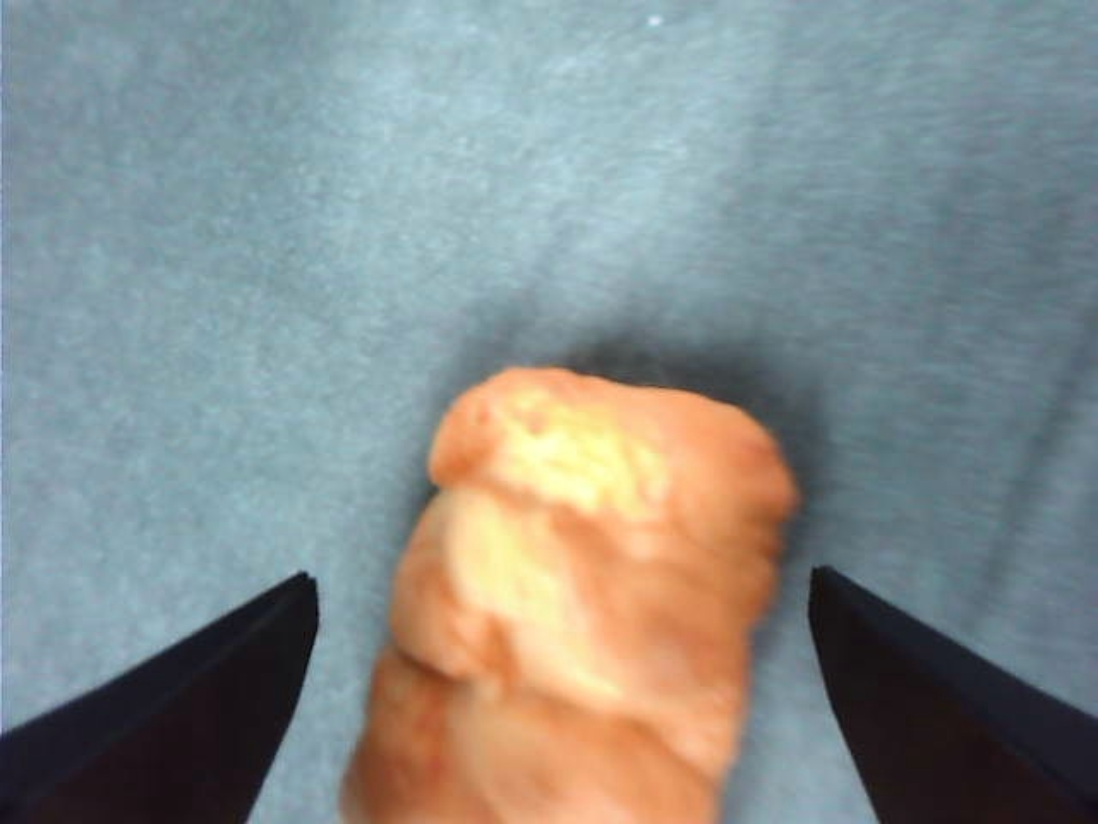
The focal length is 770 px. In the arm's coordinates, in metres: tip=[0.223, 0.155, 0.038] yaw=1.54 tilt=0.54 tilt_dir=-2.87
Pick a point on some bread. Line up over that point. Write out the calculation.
Bread: pixel (584, 601)
Where the gripper would land: (568, 595)
Error right in the picture ≈ 0.005 m
Error up in the picture ≈ 0.001 m
Picture right, in the arm's axes = (cos(yaw), sin(yaw)) = (cos(1.54), sin(1.54)) = (0.031, 1.000)
Picture up, in the arm's axes = (-sin(yaw), cos(yaw)) = (-1.000, 0.031)
Move = error right · picture right + error up · picture up = 0.005 · (0.031, 1.000) + 0.001 · (-1.000, 0.031) = (-0.001, 0.005) m
New position = tip + move = (0.223, 0.155) + (-0.001, 0.005) = (0.222, 0.160) m
Distance to move = √((-0.001)² + 0.005²) = 0.005 m
Lined up before the move (within 0.02 m)? 0.005 < 0.02, so yes
